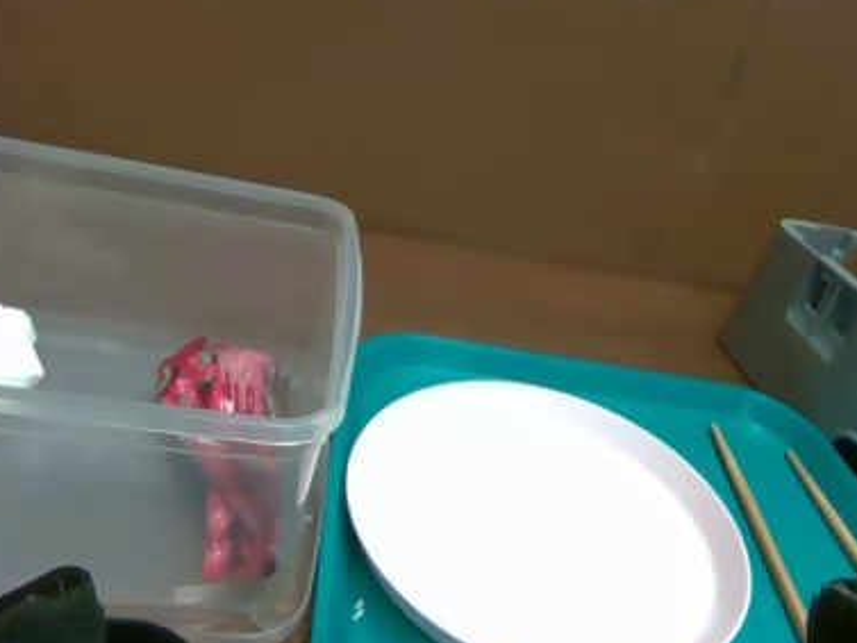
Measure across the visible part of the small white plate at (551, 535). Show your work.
True size ≈ 18.0 cm
Edge pixels: (355, 444), (733, 633)
Apparent size = sqrt((733 - 355)^2 + (633 - 444)^2) = 423 px
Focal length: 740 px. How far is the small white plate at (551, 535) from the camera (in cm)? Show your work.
Depth = focal length * true size / apparent size = 740 * 18.0 / 423 = 31.5 cm
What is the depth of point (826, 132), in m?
0.614
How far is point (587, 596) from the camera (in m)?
0.316
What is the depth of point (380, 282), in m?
0.536
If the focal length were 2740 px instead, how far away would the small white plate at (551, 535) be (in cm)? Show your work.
Depth = focal length * true size / apparent size = 2740 * 18.0 / 423 = 116.6 cm
